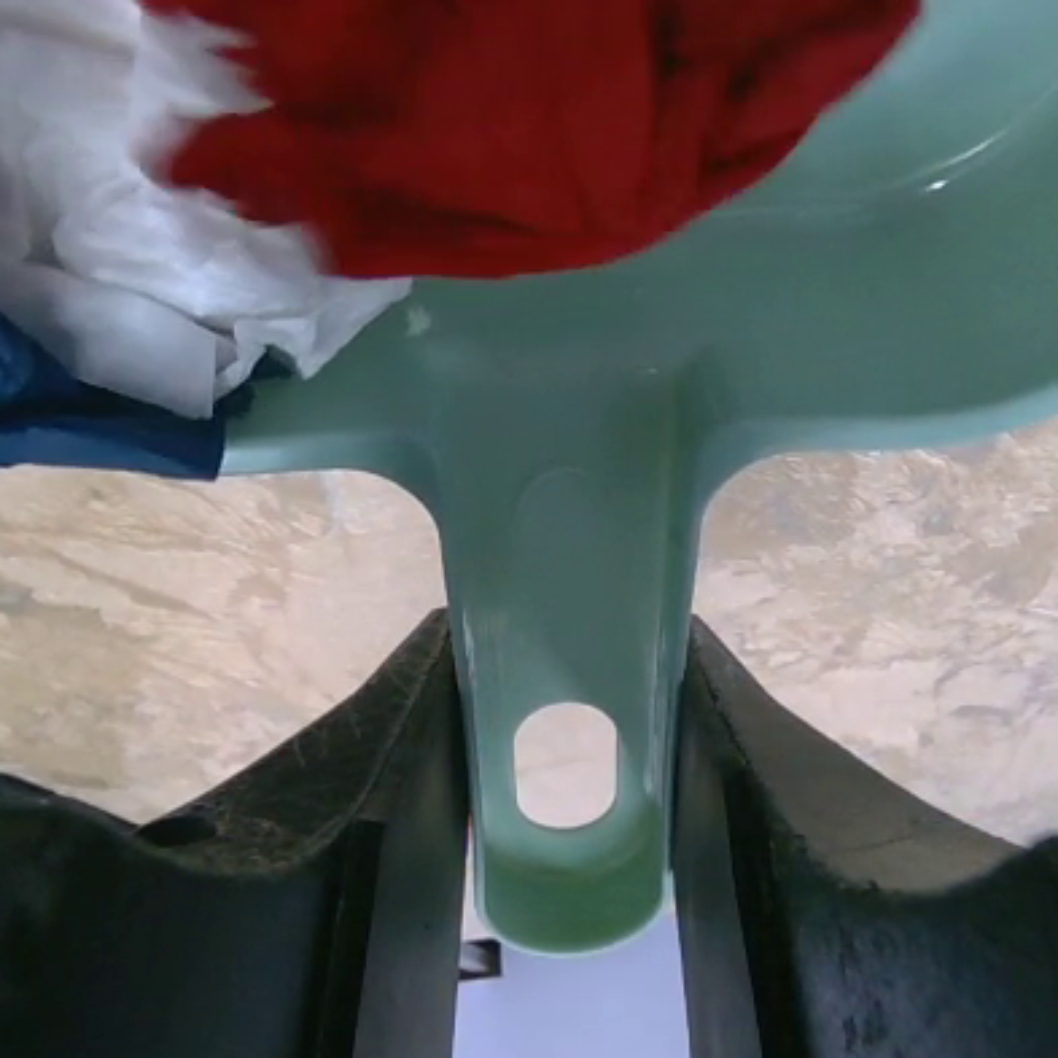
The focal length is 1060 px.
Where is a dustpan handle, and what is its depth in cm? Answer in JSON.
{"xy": [563, 504], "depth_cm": 10.9}
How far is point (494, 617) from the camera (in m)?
0.115
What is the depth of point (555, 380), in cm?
10.6
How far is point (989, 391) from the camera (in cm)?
10.0
